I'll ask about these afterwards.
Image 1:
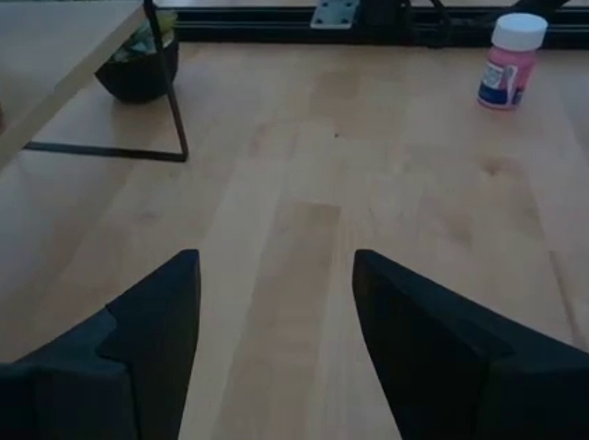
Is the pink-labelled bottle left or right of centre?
Right.
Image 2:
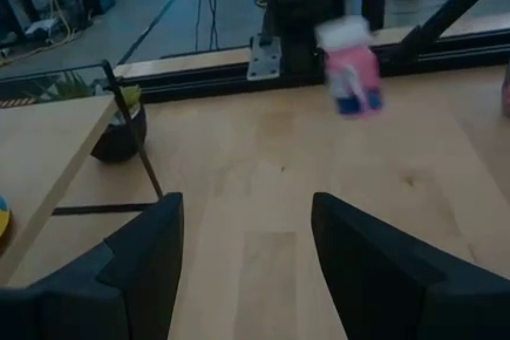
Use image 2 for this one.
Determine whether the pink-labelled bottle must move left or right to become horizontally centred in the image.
Left.
